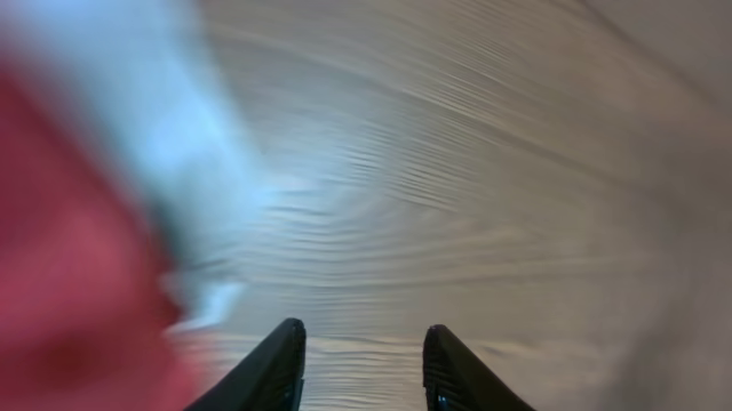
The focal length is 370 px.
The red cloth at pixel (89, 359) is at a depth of 22.8 centimeters.
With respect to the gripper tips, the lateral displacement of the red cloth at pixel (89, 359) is 17.1 centimeters to the left.
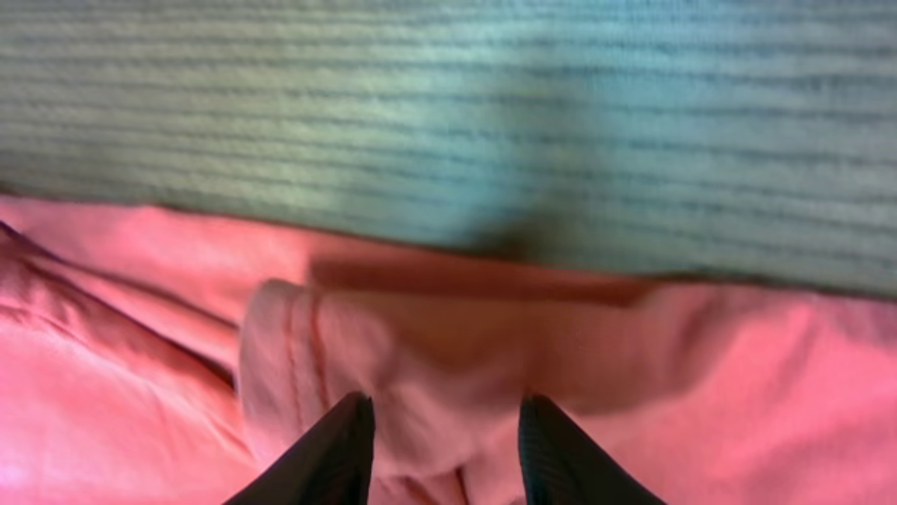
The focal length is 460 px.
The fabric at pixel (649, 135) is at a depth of 13.0 centimeters.
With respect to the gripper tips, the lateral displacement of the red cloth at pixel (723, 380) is 8.5 centimeters to the right.
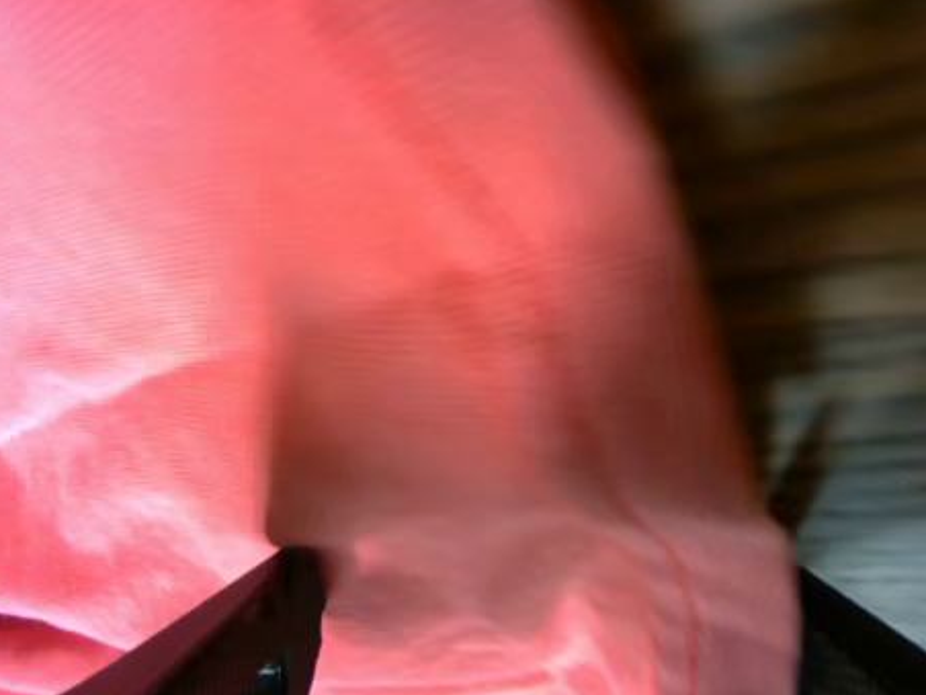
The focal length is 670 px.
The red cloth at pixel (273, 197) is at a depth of 7.0 centimeters.
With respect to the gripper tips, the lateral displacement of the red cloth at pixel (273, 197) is 2.7 centimeters to the left.
